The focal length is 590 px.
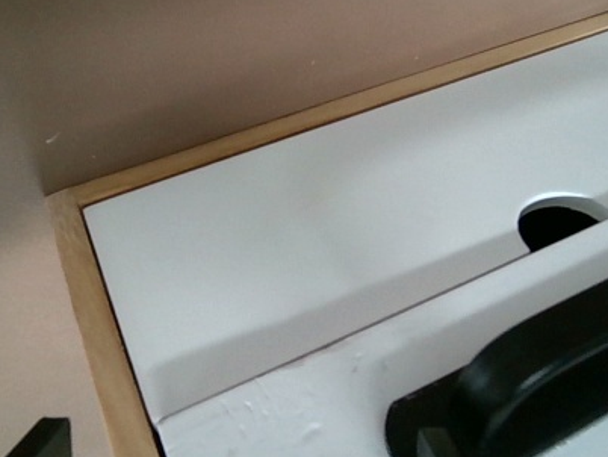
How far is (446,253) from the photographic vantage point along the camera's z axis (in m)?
0.218

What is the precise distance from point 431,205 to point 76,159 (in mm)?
143

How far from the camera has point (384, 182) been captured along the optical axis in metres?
0.245

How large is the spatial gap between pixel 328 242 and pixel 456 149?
3.07 inches

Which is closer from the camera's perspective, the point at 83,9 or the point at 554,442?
the point at 554,442

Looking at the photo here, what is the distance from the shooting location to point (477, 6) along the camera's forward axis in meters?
0.278

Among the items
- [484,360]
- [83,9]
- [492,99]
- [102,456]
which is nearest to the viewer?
[484,360]

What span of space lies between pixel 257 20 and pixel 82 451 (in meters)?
0.298

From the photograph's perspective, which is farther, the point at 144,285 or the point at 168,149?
the point at 168,149

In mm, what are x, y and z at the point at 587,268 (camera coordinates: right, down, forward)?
(99, 14, 208)

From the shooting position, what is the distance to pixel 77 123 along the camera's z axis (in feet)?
0.724

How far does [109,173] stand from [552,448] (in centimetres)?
19.1

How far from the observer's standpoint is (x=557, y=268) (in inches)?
8.22

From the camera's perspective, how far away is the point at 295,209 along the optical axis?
0.236 m

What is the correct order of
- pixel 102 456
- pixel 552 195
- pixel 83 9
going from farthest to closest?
pixel 102 456 → pixel 552 195 → pixel 83 9

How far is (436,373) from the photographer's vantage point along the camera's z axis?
0.603ft

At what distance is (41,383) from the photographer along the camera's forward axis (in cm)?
31.2

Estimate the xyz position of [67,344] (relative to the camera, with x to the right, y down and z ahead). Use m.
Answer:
(-0.123, 0.060, 0.301)

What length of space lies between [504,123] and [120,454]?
0.684 feet

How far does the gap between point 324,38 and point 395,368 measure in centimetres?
14.1

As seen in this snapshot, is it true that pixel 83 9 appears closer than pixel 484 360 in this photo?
No

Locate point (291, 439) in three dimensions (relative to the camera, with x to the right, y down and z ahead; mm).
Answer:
(-4, 61, 171)

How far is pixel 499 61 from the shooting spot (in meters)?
0.299
